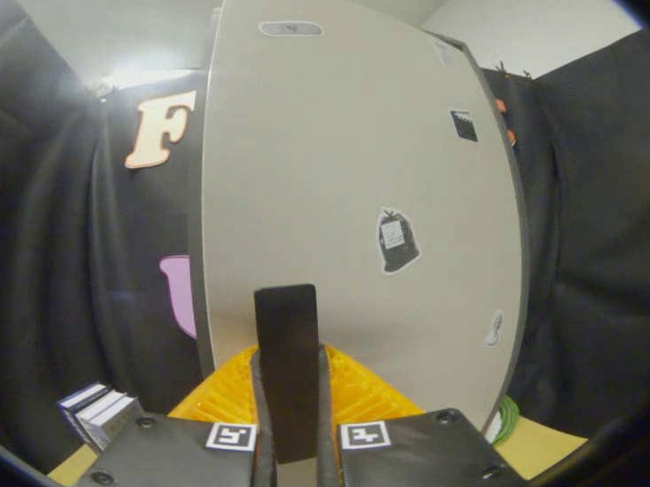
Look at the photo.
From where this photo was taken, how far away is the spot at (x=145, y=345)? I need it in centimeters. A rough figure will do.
66 centimetres, roughly.

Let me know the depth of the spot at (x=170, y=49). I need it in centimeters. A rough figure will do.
111 centimetres, roughly.

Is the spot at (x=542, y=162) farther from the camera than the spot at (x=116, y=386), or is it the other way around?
The spot at (x=542, y=162) lies farther out.

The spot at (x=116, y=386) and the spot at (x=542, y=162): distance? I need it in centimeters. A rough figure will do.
About 157 centimetres apart.

